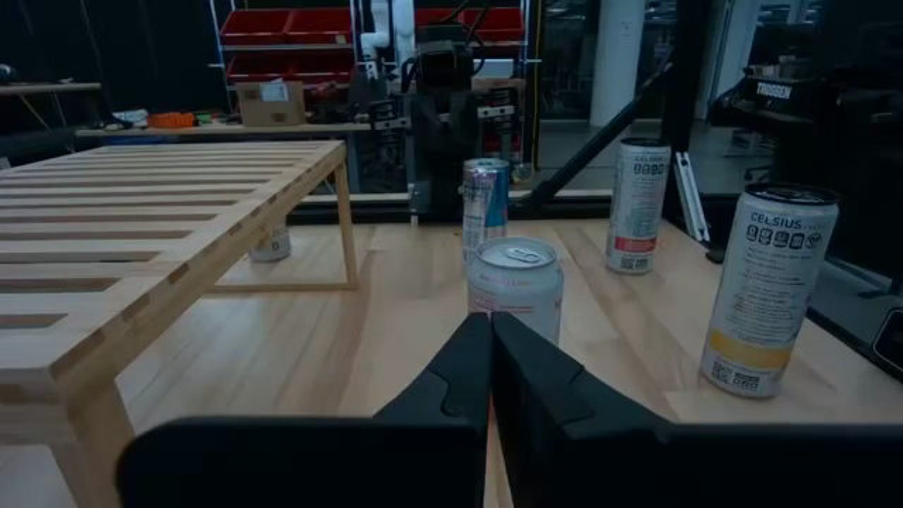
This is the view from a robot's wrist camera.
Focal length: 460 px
If a text caption were centered exactly between the tall can located at (785, 218) and the white can located at (515, 277), on which side of the caption would the tall can located at (785, 218) be: left or right?
[a] left [b] right
b
Loading items starting from the right side of the image, is the tall can located at (785, 218) loaded before or after the blue can located at (487, 171)?
[a] after [b] before
b
